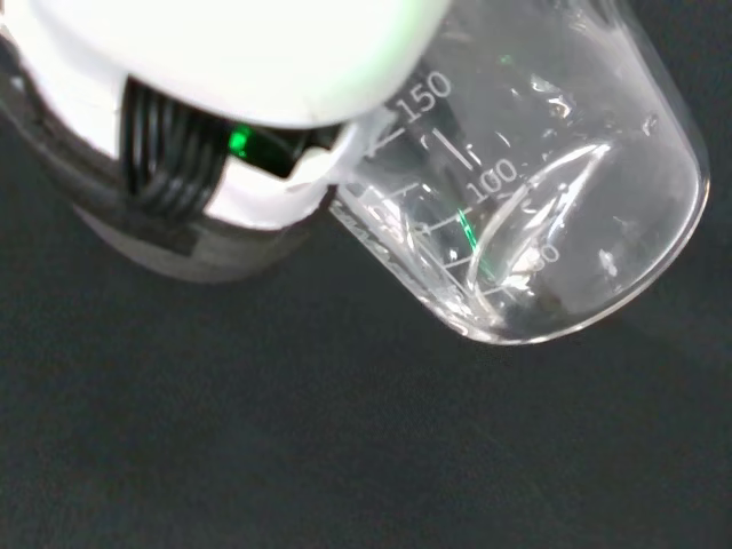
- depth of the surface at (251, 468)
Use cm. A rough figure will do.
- 24 centimetres.
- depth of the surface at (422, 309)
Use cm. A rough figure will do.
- 26 centimetres.
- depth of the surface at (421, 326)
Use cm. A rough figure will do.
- 26 centimetres.
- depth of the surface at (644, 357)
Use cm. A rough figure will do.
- 27 centimetres.
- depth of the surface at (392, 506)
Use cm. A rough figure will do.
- 24 centimetres.
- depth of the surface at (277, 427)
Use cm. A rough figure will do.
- 24 centimetres.
